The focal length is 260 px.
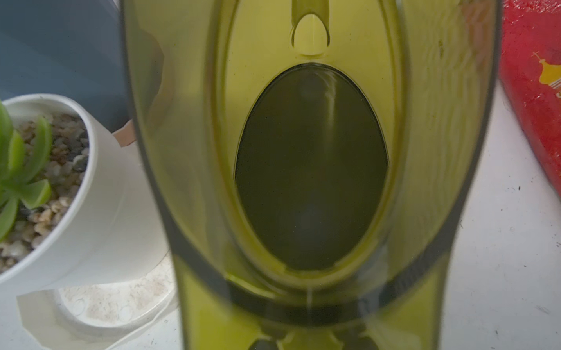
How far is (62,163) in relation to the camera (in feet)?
0.426

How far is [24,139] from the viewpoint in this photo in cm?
13.1

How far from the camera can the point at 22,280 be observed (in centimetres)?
11.2

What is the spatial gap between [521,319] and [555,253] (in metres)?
0.048

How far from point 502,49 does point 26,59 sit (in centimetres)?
32.2

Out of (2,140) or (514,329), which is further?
(514,329)

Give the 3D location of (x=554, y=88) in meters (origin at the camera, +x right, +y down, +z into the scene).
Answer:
(0.190, -0.057, 0.174)

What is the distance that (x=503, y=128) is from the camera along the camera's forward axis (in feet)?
0.646

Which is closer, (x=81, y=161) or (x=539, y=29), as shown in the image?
(x=81, y=161)

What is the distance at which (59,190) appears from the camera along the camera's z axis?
125 millimetres

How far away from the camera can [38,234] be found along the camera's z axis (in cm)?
11.7

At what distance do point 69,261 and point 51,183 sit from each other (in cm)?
3.4

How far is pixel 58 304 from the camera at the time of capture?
19.5 centimetres

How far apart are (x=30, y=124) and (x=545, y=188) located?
1.028 feet

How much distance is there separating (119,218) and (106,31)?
0.122 metres

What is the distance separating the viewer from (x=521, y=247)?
0.163m

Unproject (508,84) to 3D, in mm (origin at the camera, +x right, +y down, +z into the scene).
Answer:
(182, -68, 202)

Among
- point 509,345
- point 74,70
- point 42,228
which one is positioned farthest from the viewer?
point 74,70

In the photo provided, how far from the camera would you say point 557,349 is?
140mm

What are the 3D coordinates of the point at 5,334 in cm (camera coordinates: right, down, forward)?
(-20.1, 11.0, 19.9)

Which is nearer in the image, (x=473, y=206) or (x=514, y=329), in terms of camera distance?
(x=514, y=329)

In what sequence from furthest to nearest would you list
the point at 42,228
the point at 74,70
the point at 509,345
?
the point at 74,70 > the point at 509,345 > the point at 42,228

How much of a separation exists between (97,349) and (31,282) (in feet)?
0.319
